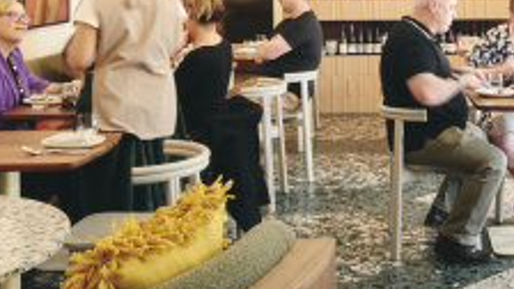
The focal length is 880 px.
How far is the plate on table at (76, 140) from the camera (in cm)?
338.3
